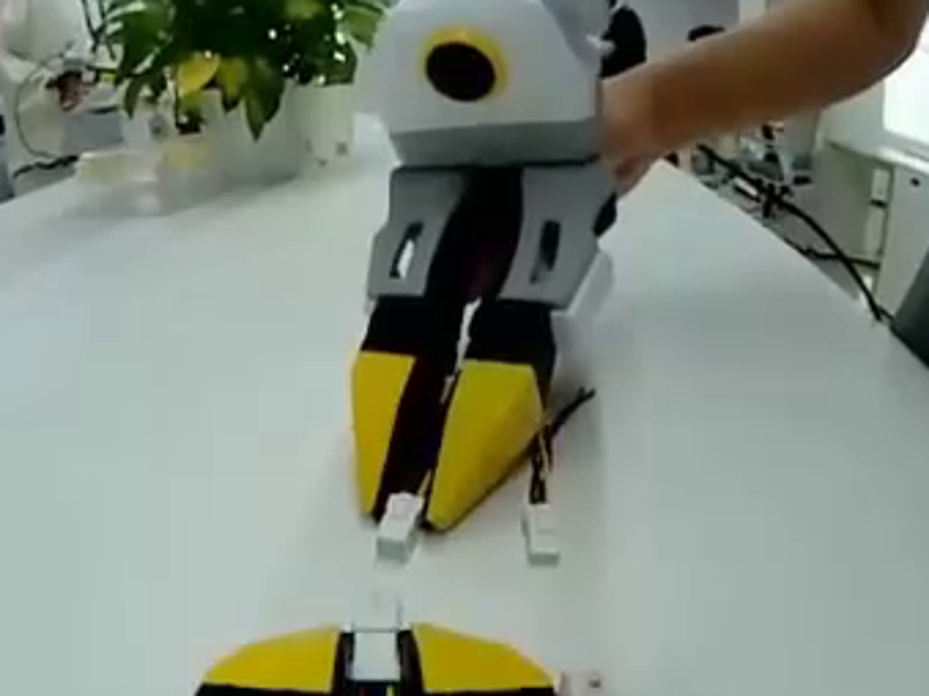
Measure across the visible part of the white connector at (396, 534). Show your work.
Physical size ≈ 1.9 cm
Edges: (391, 561), (404, 494)
Apparent size = √((404 - 391)² + (561 - 494)²) = 68 px
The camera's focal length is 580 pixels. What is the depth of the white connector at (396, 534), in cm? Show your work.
Distance from the camera = focal length × physical size / apparent size = 580 × 1.9 / 68 = 16.2 cm
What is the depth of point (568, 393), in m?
0.224
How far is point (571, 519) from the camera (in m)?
0.161
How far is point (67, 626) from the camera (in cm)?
12.9
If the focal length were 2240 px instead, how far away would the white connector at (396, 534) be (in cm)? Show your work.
Distance from the camera = focal length × physical size / apparent size = 2240 × 1.9 / 68 = 62.6 cm
